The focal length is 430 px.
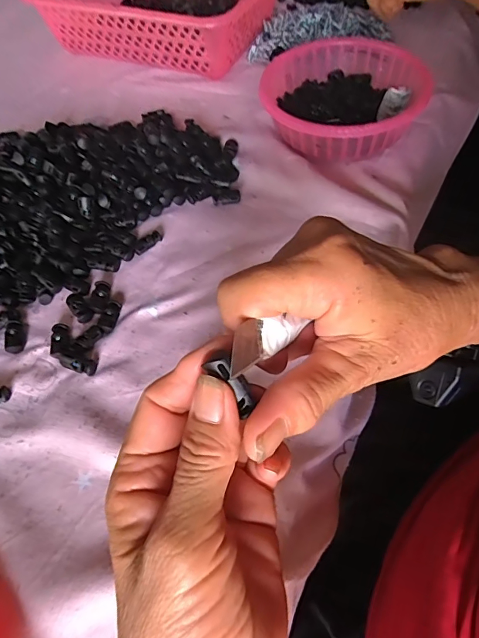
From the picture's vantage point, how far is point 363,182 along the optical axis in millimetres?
429

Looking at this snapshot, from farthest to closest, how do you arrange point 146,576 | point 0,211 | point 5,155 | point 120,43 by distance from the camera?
1. point 120,43
2. point 5,155
3. point 0,211
4. point 146,576

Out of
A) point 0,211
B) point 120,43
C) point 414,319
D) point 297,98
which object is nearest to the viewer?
point 414,319

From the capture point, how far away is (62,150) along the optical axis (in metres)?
0.439

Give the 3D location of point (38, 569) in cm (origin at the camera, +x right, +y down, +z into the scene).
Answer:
(-12.2, 15.5, 26.0)

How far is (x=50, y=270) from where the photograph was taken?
0.386 m

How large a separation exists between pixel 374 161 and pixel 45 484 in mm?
412

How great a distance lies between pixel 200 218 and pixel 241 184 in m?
0.060

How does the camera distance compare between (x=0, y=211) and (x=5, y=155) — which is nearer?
(x=0, y=211)

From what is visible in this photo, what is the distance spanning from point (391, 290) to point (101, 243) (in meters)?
0.306

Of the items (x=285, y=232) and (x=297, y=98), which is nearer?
(x=285, y=232)

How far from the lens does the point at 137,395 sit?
32.8 centimetres

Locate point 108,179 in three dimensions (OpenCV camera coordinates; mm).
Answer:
(-124, -129, 430)

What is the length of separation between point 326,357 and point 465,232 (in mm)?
528

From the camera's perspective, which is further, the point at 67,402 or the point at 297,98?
the point at 297,98

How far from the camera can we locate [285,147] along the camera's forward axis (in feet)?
1.504

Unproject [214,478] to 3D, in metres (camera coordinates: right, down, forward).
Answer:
(-0.008, 0.059, 0.152)

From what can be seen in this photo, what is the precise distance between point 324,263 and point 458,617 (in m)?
0.193

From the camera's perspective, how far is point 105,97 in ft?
1.820

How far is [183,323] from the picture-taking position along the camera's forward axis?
1.182 ft

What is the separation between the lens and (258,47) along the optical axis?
23.00 inches

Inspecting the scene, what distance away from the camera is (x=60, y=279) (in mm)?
383

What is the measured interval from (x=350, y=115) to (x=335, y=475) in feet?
1.219
